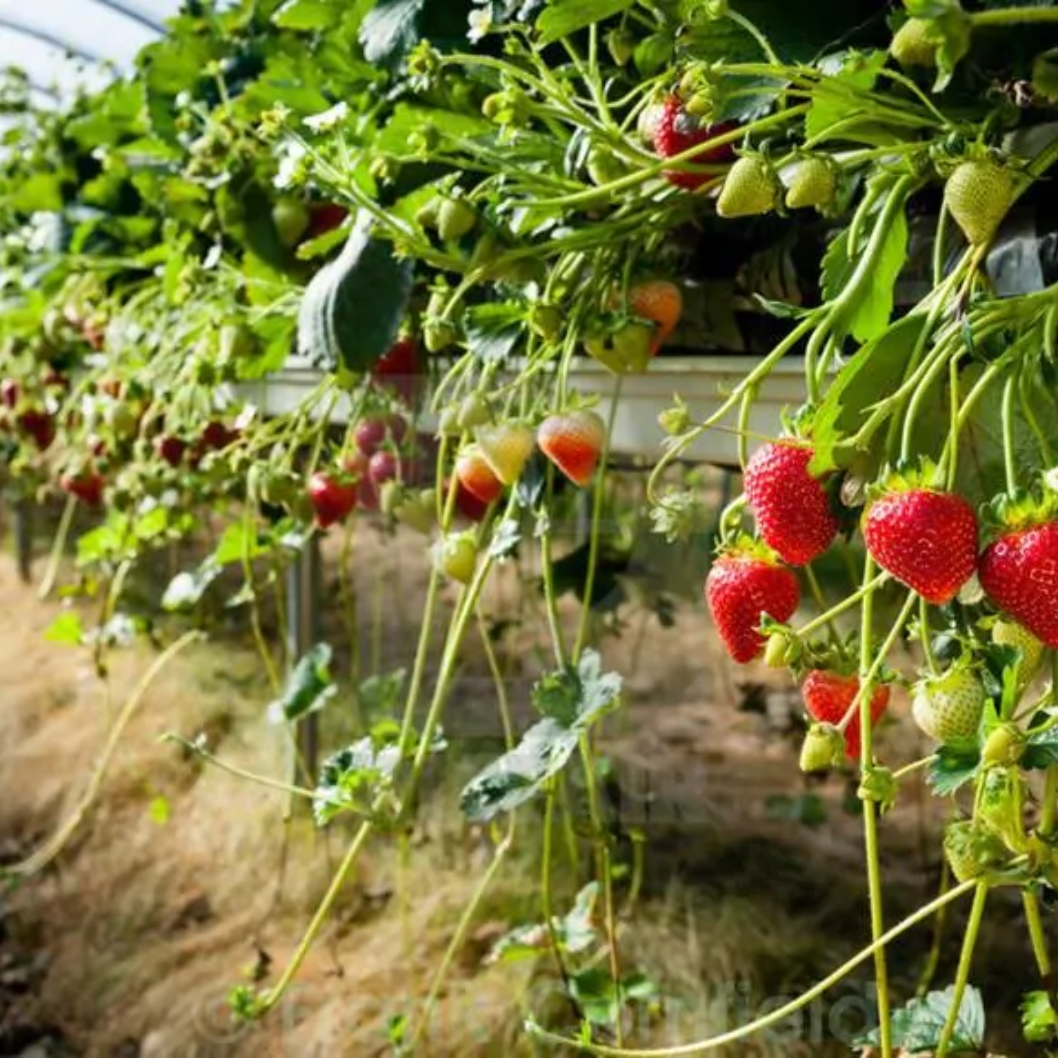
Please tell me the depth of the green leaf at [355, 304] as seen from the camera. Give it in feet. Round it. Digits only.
3
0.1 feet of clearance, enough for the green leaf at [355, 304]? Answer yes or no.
no
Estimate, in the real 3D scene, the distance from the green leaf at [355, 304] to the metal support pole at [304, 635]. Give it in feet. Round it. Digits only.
3
